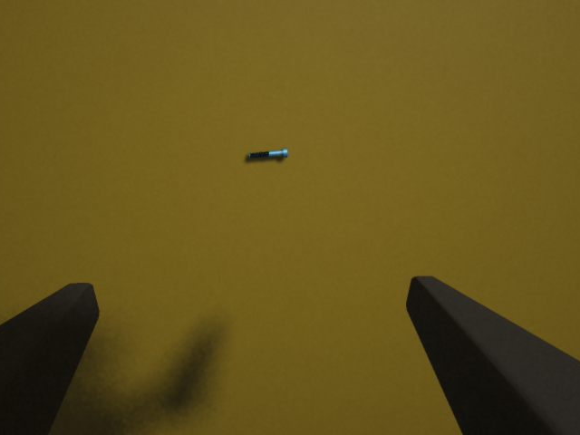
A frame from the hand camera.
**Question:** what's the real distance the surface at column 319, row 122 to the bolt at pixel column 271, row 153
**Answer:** 25 millimetres

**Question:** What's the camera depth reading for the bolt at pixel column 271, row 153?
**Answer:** 170 millimetres

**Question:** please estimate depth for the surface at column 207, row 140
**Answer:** 168 millimetres

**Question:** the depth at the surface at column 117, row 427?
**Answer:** 258 millimetres

